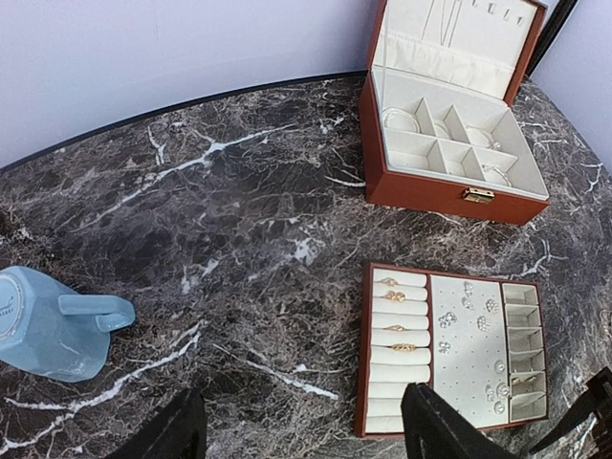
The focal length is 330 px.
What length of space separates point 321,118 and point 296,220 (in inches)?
6.28

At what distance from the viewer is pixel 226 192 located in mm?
341

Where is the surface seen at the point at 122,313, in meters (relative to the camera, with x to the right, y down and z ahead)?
(-0.137, 0.065, 0.227)

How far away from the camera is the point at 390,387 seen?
244mm

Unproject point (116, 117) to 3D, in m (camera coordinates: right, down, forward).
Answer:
(-0.252, -0.157, 0.388)

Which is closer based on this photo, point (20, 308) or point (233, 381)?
point (20, 308)

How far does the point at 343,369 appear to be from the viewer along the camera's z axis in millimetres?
269

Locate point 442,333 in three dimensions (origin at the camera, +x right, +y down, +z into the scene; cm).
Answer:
(13.1, 9.3, 26.9)

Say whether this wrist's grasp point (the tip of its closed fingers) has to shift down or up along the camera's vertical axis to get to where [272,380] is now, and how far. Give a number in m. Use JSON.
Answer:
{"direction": "down", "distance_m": 0.072}

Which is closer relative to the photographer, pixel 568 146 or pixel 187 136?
pixel 187 136

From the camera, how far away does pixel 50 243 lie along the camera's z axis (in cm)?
28.7

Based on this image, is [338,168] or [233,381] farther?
[338,168]

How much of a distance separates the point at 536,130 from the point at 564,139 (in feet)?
0.299

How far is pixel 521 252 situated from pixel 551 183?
0.608ft

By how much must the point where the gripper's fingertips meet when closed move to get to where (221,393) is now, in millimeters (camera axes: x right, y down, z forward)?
(-67, 83, 155)

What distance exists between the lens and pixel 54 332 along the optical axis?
0.568 ft

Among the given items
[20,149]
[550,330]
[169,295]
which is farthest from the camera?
[20,149]

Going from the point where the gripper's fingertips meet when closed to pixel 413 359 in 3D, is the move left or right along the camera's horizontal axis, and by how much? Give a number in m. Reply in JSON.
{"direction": "right", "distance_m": 0.097}

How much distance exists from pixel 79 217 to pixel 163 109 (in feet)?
0.630

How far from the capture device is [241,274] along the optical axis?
30.0 cm

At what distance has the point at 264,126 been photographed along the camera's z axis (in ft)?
1.289

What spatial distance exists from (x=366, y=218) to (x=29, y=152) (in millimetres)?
470

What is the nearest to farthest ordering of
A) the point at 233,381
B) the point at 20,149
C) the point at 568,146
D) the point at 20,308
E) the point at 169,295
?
the point at 20,308 < the point at 233,381 < the point at 169,295 < the point at 20,149 < the point at 568,146

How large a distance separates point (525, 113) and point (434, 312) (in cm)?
50.0

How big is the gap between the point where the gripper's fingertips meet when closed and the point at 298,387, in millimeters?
183

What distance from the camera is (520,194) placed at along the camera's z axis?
1.044 ft

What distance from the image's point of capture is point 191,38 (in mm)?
343
